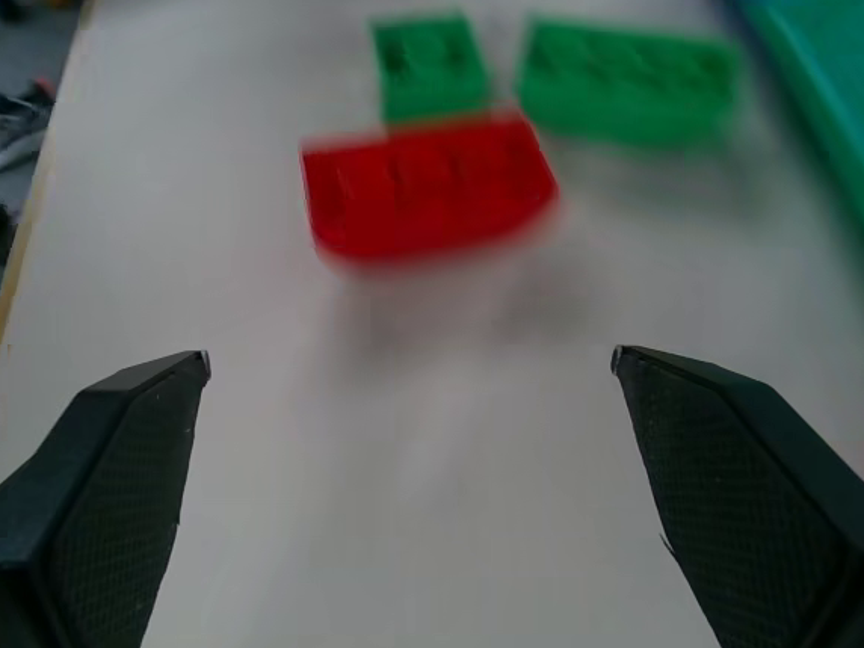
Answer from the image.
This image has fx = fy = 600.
How much is the width of the green block at (432, 70), in meters? A rough figure will do. Digits only. 0.03
I want to know how far the green block at (432, 70) is from the camera. Report lengths in meters. A rough figure will do. Digits only. 0.18
